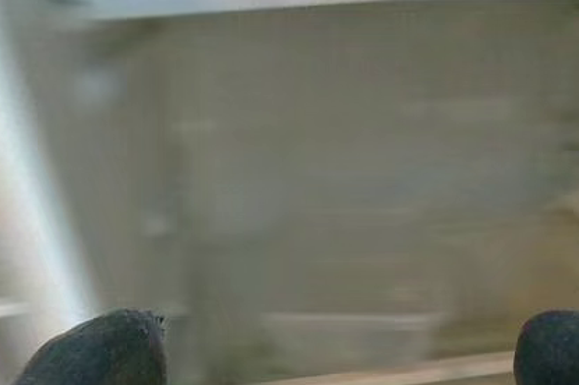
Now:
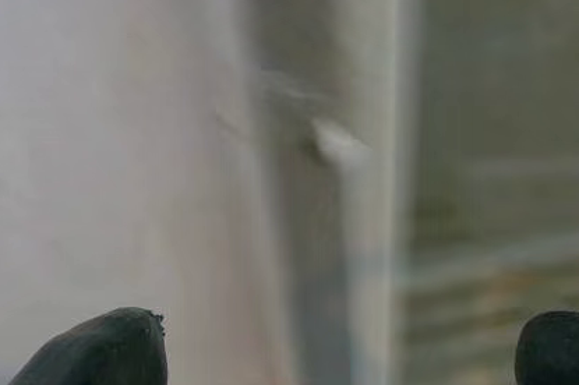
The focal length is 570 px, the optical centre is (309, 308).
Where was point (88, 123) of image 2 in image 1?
hidden
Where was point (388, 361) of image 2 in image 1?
out of view
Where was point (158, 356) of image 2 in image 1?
on the gripper
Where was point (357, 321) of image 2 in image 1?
out of view
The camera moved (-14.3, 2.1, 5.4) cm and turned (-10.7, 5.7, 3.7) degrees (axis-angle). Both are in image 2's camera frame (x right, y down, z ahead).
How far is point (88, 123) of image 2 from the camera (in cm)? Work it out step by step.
Same point in image 1: hidden, so can't triangulate
Depth ~ 53.0 cm
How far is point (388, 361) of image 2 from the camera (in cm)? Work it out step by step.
Same point in image 1: out of view, so can't triangulate
Depth ~ 17.7 cm
